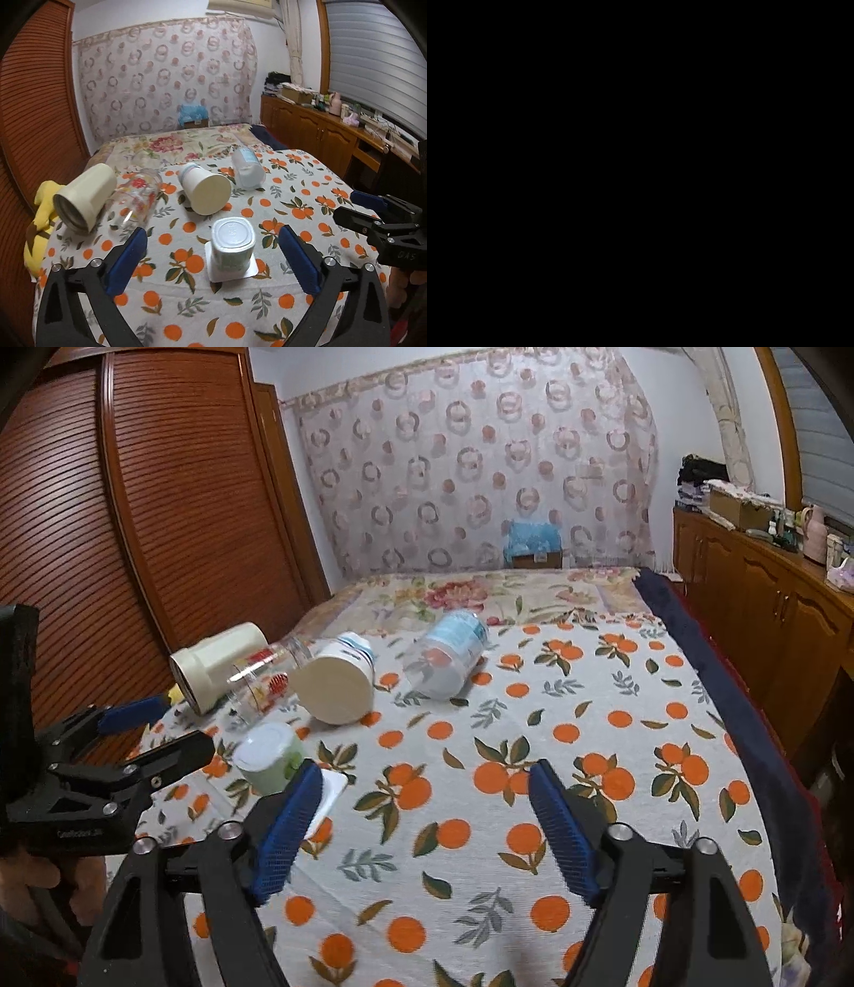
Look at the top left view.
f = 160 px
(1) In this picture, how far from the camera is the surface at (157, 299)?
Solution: Estimated at 15.0 centimeters.
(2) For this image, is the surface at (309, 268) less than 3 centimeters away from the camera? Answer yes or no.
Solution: no
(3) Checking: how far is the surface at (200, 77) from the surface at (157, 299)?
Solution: It's about 217.2 centimeters.
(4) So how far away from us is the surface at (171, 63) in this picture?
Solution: Depth: 156.5 centimeters.
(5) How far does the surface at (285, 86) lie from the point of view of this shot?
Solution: Maybe 154.3 centimeters.
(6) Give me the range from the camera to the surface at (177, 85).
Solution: The surface at (177, 85) sits about 175.5 centimeters away.
